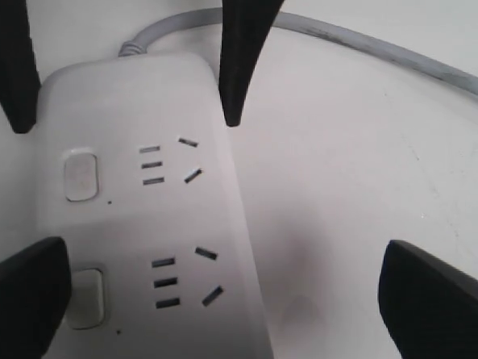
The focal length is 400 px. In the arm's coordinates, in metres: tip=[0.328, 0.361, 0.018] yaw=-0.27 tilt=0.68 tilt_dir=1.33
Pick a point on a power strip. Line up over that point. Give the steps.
Power strip: pixel (138, 193)
Where the gripper would land: (224, 286)
Gap right in the picture ≈ -0.028 m
Gap up in the picture ≈ 0.030 m
Picture right, in the arm's axes = (cos(yaw), sin(yaw)) = (cos(-0.27), sin(-0.27)) = (0.964, -0.267)
Picture up, in the arm's axes = (-sin(yaw), cos(yaw)) = (0.267, 0.964)
Move = gap right * picture right + gap up * picture up = -0.028 * (0.964, -0.267) + 0.030 * (0.267, 0.964) = (-0.019, 0.036) m
New position = tip + move = (0.328, 0.361) + (-0.019, 0.036) = (0.309, 0.397) m
Length of the move = sqrt((-0.019)^2 + 0.036^2) = 0.041 m
Already lined up (within 0.02 m)? 0.041 >= 0.02, so no
